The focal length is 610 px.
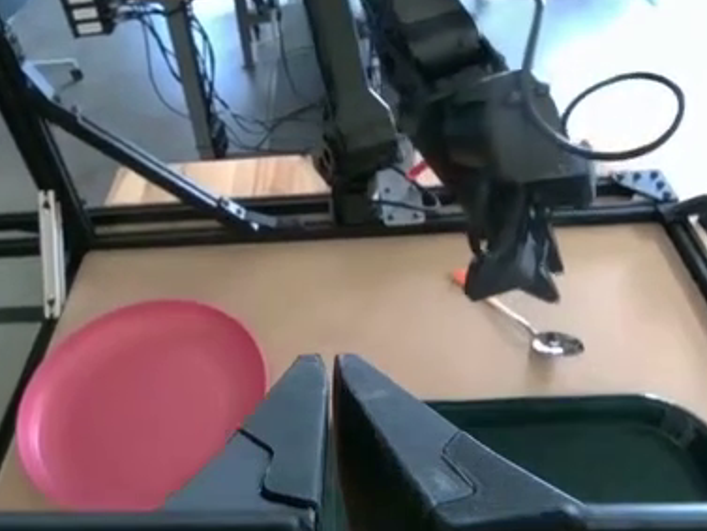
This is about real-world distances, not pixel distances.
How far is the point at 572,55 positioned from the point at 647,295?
2893mm

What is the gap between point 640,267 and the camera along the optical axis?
781 millimetres

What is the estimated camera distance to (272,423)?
0.251 ft

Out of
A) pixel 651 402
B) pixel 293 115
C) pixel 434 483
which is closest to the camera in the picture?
pixel 434 483

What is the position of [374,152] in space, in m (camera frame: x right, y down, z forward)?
(0.020, -0.124, 0.688)

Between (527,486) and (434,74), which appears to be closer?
(527,486)

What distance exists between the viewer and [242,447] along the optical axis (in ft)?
0.228

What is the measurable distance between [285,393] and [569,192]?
45.1 cm

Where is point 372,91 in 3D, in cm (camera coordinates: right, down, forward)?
(1.8, -18.3, 65.8)

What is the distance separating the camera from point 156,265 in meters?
0.822

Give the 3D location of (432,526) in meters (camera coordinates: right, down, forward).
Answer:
(0.008, 0.026, 0.061)

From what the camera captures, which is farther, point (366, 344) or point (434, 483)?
point (366, 344)

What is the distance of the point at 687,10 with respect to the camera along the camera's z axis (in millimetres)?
3588

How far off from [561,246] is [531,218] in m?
0.320

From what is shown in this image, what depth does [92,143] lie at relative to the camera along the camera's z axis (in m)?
0.715

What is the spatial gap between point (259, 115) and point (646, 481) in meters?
2.310

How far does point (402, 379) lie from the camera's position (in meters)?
0.665

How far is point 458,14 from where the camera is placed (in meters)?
0.484

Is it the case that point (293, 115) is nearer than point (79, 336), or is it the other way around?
point (79, 336)

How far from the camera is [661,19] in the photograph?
11.608ft

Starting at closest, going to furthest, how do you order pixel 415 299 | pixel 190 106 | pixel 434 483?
pixel 434 483 < pixel 415 299 < pixel 190 106

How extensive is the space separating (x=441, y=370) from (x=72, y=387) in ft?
1.329

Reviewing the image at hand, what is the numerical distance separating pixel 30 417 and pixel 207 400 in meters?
0.183
